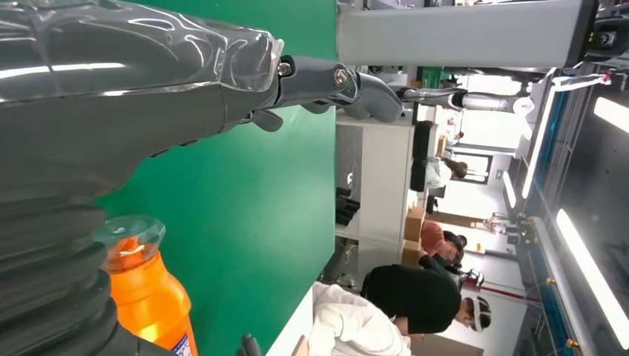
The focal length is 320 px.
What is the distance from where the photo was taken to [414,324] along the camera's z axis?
83.97 inches

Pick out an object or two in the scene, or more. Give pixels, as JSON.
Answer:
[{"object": "bottle", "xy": [148, 297]}]
